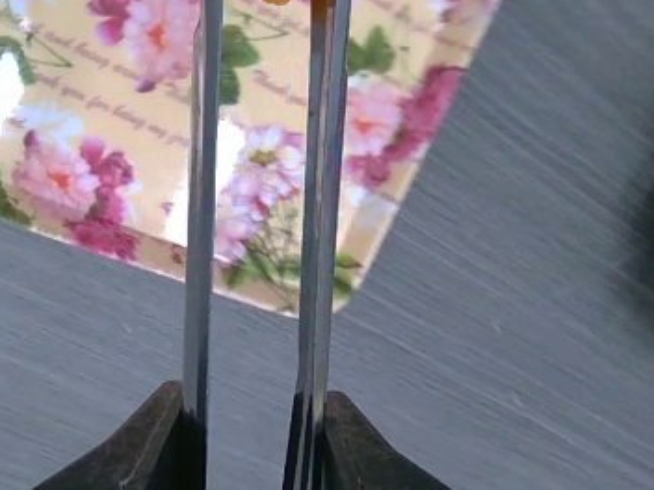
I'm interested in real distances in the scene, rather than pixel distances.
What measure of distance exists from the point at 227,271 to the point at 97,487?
223 mm

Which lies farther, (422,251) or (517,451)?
(517,451)

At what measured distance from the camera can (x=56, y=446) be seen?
0.310 meters

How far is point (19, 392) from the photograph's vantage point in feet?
0.976

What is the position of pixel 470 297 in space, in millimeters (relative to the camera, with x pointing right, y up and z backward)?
(70, -27, -363)

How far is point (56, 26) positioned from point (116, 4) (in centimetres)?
2.3

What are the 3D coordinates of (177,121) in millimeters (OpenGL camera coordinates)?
(-59, 48, -285)

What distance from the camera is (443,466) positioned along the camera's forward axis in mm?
390

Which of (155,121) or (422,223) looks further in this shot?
(422,223)

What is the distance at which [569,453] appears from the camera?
1.373 feet

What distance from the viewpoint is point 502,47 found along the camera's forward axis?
32.9 centimetres

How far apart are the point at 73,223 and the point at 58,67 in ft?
0.189

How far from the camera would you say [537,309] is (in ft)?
1.244

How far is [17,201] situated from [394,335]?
0.183 m

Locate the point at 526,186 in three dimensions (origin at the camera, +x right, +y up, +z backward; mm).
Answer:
(93, 27, -355)

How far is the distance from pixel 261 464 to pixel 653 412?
23.6cm

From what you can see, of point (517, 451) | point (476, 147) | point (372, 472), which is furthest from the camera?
point (517, 451)

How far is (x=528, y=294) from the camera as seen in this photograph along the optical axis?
1.228ft

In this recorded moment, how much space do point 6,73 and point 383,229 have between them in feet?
0.526

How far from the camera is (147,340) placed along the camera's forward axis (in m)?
0.311

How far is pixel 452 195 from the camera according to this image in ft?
1.124

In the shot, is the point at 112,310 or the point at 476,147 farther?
the point at 476,147

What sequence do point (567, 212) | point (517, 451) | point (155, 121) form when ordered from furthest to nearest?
point (517, 451), point (567, 212), point (155, 121)
